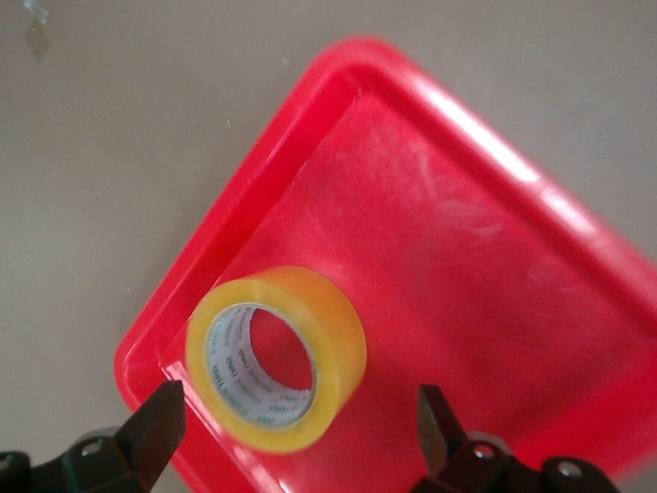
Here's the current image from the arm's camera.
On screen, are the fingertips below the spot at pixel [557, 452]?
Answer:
No.
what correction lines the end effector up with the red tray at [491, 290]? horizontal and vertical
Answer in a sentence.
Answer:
For the TCP to aim directly at the red tray, the required in-plane correction is 10.5 cm to the right and 2.7 cm up.
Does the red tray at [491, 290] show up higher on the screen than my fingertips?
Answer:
Yes.
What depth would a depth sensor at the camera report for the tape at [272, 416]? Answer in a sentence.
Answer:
From where the picture was taken, the tape at [272, 416] is about 26.4 cm away.
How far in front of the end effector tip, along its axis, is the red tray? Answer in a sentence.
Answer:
Moving straight along its axis, the tool tip reaches the level of the red tray after 7.0 cm.
